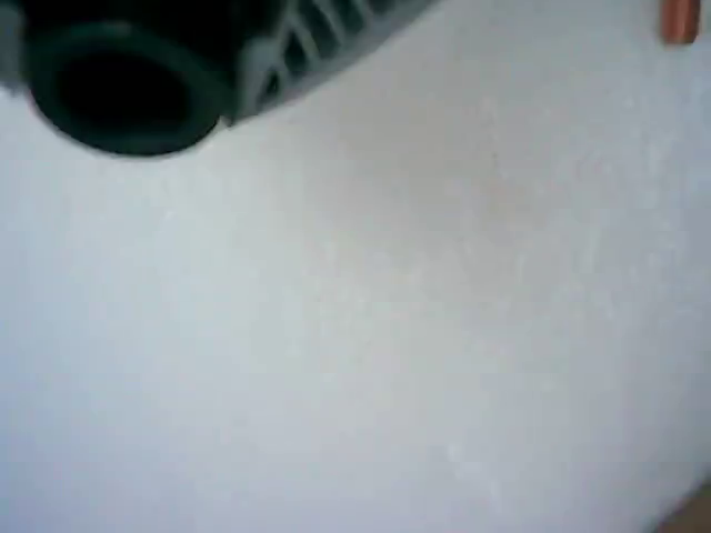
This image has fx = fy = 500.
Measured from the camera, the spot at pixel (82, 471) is 0.26 meters away.
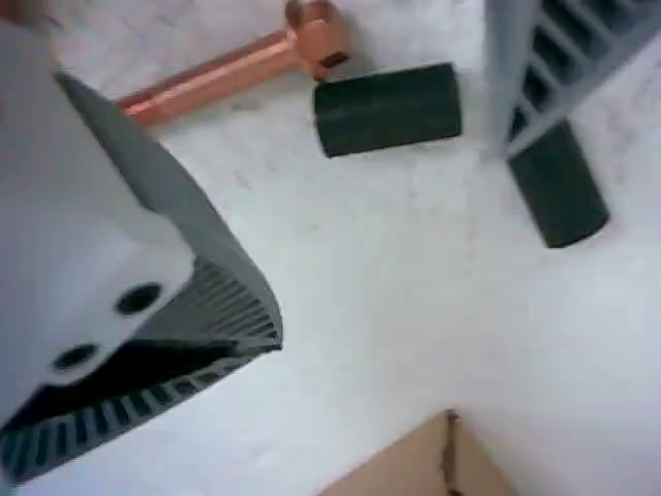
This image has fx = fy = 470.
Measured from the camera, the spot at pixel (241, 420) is 0.22 meters away.
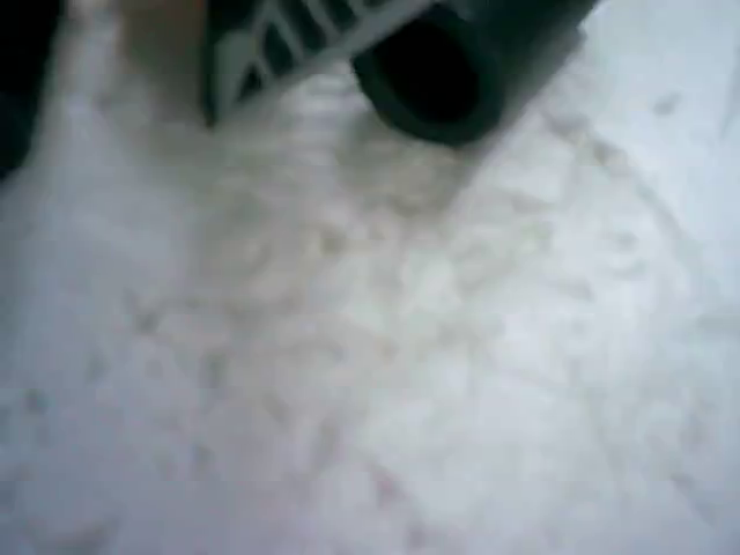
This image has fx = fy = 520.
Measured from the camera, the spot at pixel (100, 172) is 0.12 meters away.
